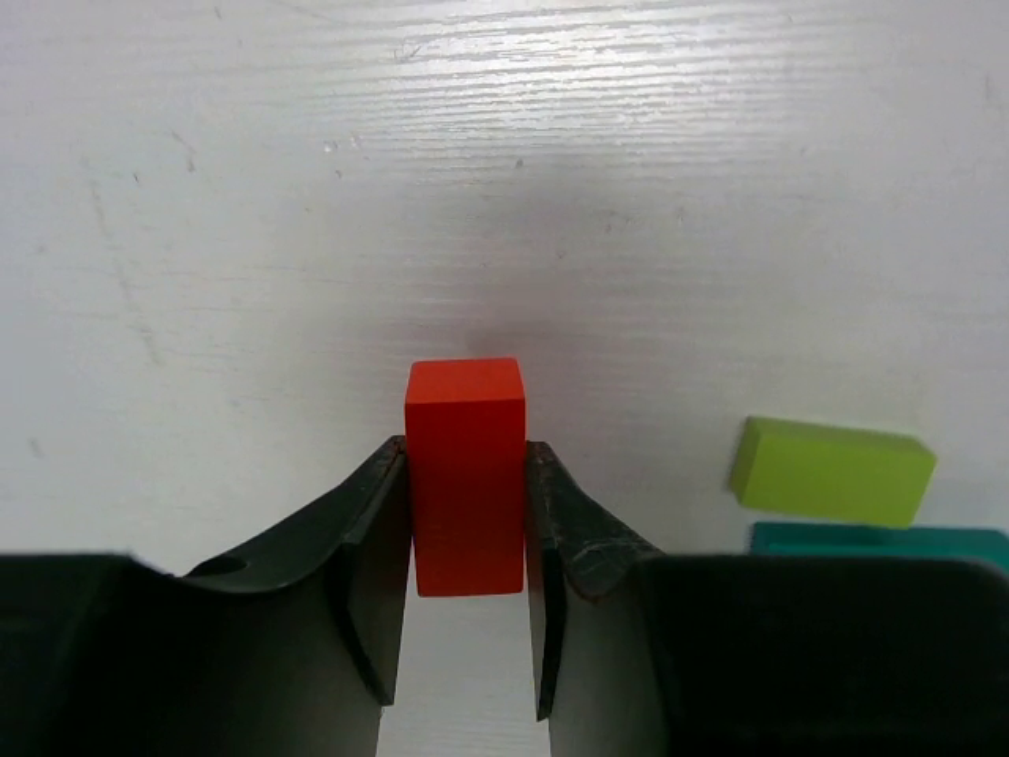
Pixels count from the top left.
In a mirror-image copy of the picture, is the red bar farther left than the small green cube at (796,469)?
no
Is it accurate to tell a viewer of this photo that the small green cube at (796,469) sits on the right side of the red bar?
yes
